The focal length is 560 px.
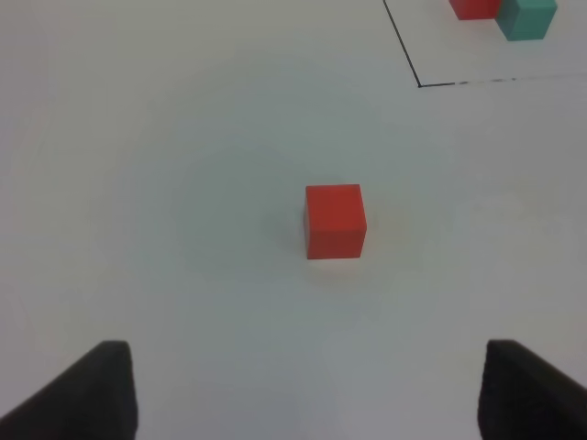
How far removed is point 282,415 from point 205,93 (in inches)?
12.02

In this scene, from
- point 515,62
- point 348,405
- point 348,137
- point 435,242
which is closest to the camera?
point 348,405

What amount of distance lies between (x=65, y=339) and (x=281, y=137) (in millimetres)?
238

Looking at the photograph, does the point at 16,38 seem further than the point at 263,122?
Yes

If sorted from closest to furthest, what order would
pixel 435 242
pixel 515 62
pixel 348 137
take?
pixel 435 242 → pixel 348 137 → pixel 515 62

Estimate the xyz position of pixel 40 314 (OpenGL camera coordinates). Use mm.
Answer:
(-173, -67, -388)

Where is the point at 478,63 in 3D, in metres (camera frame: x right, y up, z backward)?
(0.182, 0.150, -0.550)

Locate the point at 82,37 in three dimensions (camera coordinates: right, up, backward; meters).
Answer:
(-0.213, 0.183, -0.572)

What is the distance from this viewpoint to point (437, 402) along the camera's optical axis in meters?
0.354

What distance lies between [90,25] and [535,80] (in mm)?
448

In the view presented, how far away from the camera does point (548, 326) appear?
385 mm

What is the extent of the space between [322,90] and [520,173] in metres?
0.191

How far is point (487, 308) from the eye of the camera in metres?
0.393

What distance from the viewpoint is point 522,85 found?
1.744ft

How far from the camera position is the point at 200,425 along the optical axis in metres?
0.344

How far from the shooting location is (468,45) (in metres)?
0.568

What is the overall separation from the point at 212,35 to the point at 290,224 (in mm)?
251

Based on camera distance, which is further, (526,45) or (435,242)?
(526,45)

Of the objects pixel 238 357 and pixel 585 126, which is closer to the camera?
pixel 238 357

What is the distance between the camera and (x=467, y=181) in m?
0.462

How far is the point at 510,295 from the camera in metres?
0.400

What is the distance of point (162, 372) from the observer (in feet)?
1.195

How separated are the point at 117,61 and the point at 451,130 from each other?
325 millimetres
